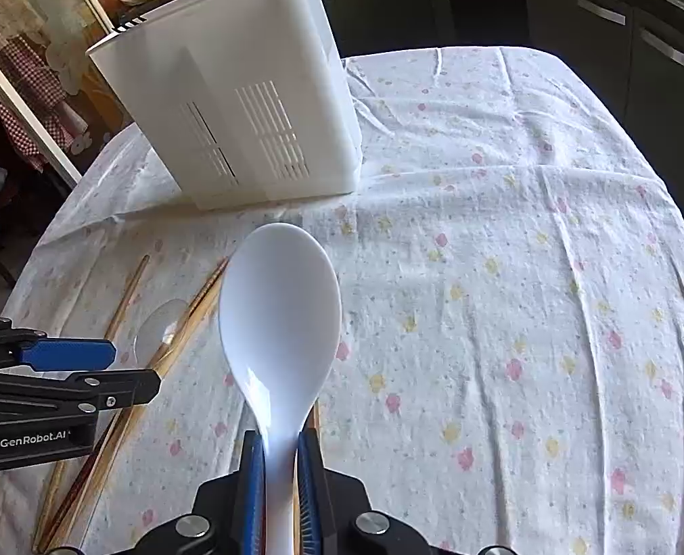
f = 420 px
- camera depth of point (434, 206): 26 centimetres
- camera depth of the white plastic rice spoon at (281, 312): 15 centimetres
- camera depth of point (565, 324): 19 centimetres
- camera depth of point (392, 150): 31 centimetres
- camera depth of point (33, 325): 29 centimetres
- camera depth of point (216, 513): 8 centimetres
